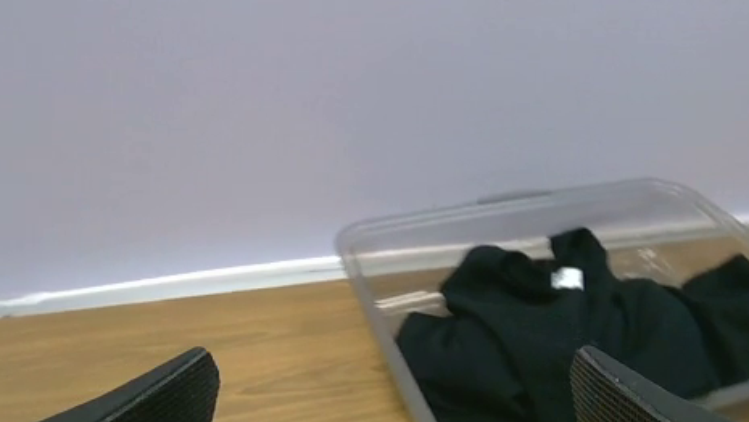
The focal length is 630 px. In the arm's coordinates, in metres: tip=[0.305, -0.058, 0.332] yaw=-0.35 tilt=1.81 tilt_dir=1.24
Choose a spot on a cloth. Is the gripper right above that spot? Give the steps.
Cloth: pixel (488, 364)
Going straight down, the gripper lands: below the image
Offset right in the image: about 0.079 m
Offset up in the image: about 0.270 m
Image right, in the arm's axes = (cos(yaw), sin(yaw)) = (cos(-0.35), sin(-0.35)) = (0.939, -0.343)
Image up, in the arm's axes = (-sin(yaw), cos(yaw)) = (0.343, 0.939)
Move = offset right * image right + offset up * image up = 0.079 * (0.939, -0.343) + 0.270 * (0.343, 0.939) = (0.167, 0.226) m
Target = tip + move = (0.305, -0.058) + (0.167, 0.226) = (0.472, 0.168) m
Distance to move = sqrt(0.167^2 + 0.226^2) = 0.281 m
Lined up (within 0.02 m)? 0.281 >= 0.02, so no
